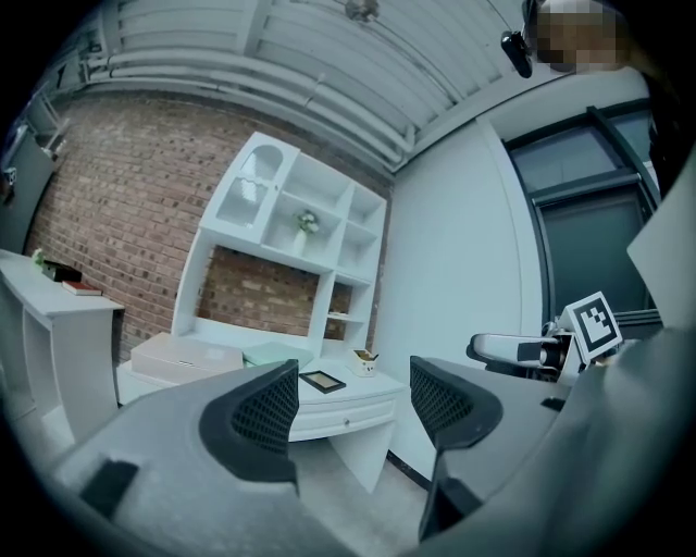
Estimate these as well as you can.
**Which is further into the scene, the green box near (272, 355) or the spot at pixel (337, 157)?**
spot at pixel (337, 157)

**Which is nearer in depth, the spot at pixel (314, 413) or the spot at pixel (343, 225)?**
spot at pixel (314, 413)

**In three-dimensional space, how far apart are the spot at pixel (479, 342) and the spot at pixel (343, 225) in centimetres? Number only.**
93.4

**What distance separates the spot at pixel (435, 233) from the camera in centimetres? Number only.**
109.7

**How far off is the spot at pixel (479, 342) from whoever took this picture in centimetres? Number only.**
15.1

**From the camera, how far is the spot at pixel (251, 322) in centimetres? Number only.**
90.9

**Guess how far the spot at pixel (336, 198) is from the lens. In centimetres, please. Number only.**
120.2

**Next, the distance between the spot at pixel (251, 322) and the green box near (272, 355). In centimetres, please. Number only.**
40.0

